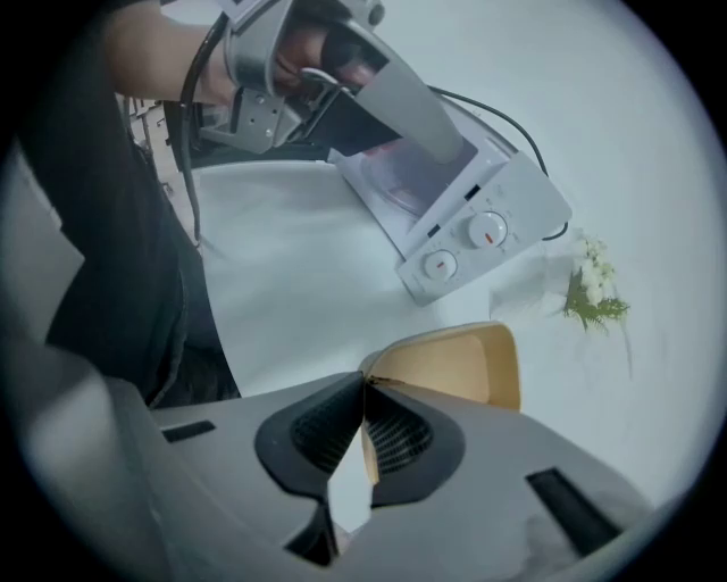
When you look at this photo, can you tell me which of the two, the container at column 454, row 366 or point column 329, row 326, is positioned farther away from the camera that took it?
Of the container at column 454, row 366 and point column 329, row 326, the more remote from the camera is point column 329, row 326.

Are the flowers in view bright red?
No, the flowers are white.

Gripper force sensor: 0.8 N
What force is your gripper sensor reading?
My gripper force sensor reads 0.8 N.

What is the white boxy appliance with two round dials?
A microwave

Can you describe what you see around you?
My gripper is at the edge of a tan, open-topped container on a white surface. Beyond it are a white microwave with two dials and some white flowers with green leaves. A person's arm and dark clothing are also in view, along with another gripper device near the microwave.

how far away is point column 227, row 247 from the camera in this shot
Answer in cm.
Along the camera's viewing axis, point column 227, row 247 is 22cm out.

